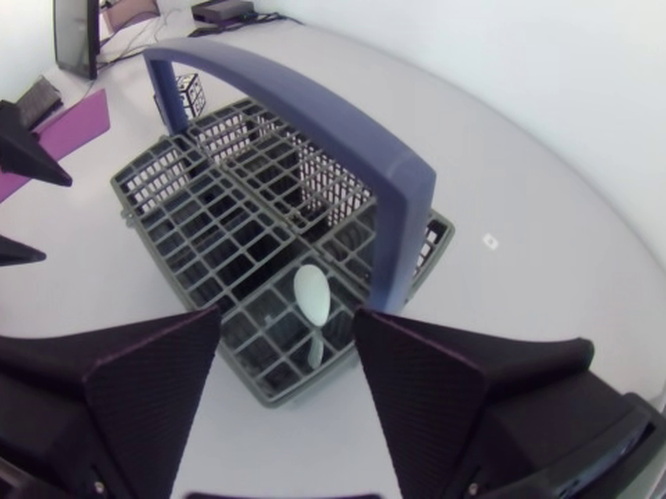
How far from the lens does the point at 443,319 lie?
10.90 inches

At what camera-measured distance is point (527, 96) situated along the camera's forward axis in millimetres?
408

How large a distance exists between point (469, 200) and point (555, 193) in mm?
161

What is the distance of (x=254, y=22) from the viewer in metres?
0.692

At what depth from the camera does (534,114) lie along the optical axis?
1.371ft

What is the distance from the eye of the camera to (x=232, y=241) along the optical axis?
0.176m

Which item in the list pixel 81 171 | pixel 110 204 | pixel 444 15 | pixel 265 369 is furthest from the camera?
pixel 444 15

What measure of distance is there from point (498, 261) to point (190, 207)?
302 millimetres

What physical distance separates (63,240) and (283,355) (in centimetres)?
37.9

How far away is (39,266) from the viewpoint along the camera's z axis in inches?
11.19

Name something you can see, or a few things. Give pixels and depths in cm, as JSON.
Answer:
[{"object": "spoon", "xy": [311, 300], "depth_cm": 13.1}]

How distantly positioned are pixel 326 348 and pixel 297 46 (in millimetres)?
672

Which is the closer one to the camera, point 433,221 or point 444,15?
point 433,221

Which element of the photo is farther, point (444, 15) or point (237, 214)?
point (444, 15)

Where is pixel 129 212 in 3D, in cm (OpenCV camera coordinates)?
(-14.1, -2.5, 18.6)

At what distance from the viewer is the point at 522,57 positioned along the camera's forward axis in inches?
14.57

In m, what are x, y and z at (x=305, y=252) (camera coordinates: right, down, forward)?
(-0.015, 0.002, 0.172)

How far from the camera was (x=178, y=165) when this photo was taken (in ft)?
0.702
